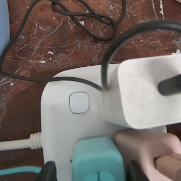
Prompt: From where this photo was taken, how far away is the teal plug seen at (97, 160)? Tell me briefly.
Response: Estimated at 3.4in.

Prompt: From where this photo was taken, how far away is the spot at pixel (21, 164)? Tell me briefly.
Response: Estimated at 6.2in.

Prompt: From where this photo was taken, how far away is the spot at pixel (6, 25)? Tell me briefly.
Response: Estimated at 5.9in.

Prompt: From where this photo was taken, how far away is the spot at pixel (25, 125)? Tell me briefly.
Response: Estimated at 6.3in.

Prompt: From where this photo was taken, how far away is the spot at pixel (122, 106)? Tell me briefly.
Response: Estimated at 3.3in.

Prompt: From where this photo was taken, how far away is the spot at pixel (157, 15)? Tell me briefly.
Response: Estimated at 7.3in.

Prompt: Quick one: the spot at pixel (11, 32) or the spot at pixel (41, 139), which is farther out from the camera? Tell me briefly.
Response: The spot at pixel (11, 32) is the more distant one.

